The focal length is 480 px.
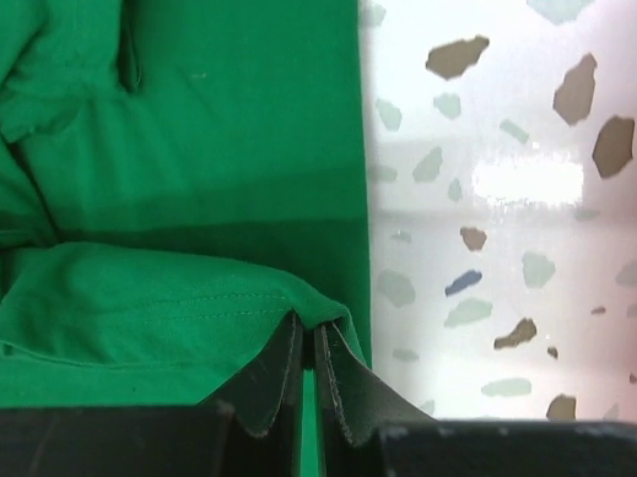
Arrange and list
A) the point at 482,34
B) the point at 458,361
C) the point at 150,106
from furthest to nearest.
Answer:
the point at 458,361 > the point at 150,106 > the point at 482,34

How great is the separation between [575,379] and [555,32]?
0.456ft

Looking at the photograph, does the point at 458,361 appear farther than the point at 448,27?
Yes

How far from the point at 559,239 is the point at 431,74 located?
0.252 ft

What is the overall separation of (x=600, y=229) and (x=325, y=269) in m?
0.102

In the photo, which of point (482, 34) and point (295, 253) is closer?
point (482, 34)

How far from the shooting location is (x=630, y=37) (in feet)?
0.487

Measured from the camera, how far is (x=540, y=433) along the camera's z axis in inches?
1.27

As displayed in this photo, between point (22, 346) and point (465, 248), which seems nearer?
point (22, 346)

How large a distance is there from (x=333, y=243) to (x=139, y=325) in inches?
3.04

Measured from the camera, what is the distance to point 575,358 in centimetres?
19.9

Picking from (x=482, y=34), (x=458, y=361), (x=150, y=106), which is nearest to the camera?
(x=482, y=34)

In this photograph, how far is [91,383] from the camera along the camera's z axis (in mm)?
237

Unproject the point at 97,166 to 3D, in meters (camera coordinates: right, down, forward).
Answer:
(-0.088, -0.029, 0.191)

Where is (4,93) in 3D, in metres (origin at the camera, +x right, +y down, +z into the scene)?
(-0.117, -0.054, 0.180)

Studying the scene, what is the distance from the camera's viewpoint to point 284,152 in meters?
0.178

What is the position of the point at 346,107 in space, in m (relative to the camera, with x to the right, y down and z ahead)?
(0.010, -0.045, 0.168)

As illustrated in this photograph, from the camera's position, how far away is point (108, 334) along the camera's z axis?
0.166 meters

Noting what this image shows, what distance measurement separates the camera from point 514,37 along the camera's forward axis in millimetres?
154

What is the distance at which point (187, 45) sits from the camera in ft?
0.551

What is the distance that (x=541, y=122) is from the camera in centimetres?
16.3

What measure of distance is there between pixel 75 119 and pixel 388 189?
0.399 feet

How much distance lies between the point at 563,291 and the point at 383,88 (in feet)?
0.342
